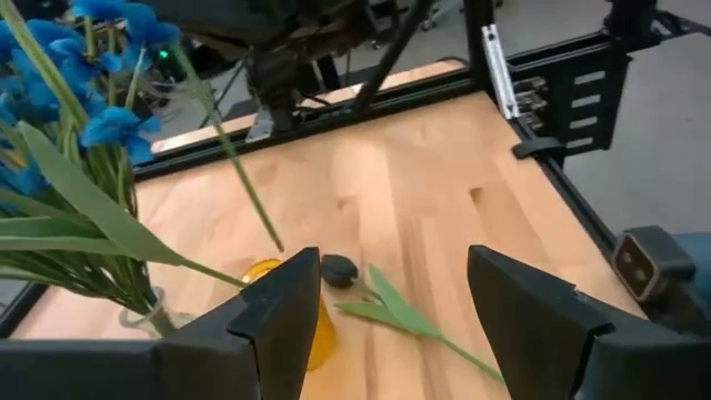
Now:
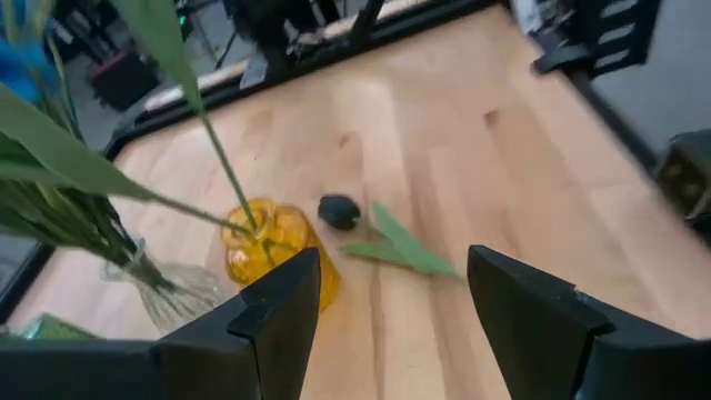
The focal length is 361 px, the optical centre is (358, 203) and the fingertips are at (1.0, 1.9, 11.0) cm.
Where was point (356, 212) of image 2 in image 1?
[353, 272]
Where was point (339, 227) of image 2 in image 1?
[337, 285]
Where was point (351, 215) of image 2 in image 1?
[349, 274]
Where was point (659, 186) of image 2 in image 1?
[614, 270]
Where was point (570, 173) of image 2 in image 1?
[542, 251]
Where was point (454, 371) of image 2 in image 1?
out of view
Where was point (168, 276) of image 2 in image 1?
[179, 325]
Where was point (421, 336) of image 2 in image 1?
[411, 394]
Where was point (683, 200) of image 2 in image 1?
[634, 284]
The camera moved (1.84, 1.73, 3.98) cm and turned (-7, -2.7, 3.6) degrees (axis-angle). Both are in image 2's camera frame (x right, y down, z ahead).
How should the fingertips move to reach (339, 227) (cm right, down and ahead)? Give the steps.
Match in image 1: (337, 285)
Lens distortion: small
Without the rotation = (337, 285) rotated by (7, 2.7, -3.6) degrees = (358, 240)
Parallax in x = 358 - 339 = 19 px
Pixels from centre = 358 - 358 = 0 px
Depth = (focal length * move right - pixels from centre * move ahead) / parallax = (361 * 1.84 - 0 * 3.98) / 19 = (664.24 - 0) / 19 = 664.24 / 19 = 35.0 cm
Right of the camera = (x - centre x) * depth / focal length = (339 - 358) * 35.0 / 361 = -1.8 cm
Down from the camera = (y - centre y) * depth / focal length = (227 - 203) * 35.0 / 361 = 2.3 cm
From the fingertips = (right, down, depth) - fingertips = (-1.8, 2.3, 35.0) - (1.0, 1.9, 11.0) = (-2.8, 0.4, 24.0) cm
If I closed now, would that point be between the fingertips? no
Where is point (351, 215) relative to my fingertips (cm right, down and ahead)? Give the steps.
Match in image 1: (349, 274)
Lens distortion: small
Without the rotation = (349, 274) rotated by (7, 2.7, -3.6) degrees = (369, 229)
Parallax in x = 369 - 351 = 18 px
Pixels from centre = 369 - 358 = 11 px
Depth = (focal length * move right - pixels from centre * move ahead) / parallax = (361 * 1.84 - 11 * 3.98) / 18 = (664.24 - 43.78) / 18 = 620.46 / 18 = 34.5 cm
Right of the camera = (x - centre x) * depth / focal length = (351 - 358) * 34.5 / 361 = -0.7 cm
Down from the camera = (y - centre y) * depth / focal length = (215 - 203) * 34.5 / 361 = 1.1 cm
From the fingertips = (right, down, depth) - fingertips = (-0.7, 1.1, 34.5) - (1.0, 1.9, 11.0) = (-1.7, -0.8, 23.5) cm
If I closed now, would that point be between the fingertips? no
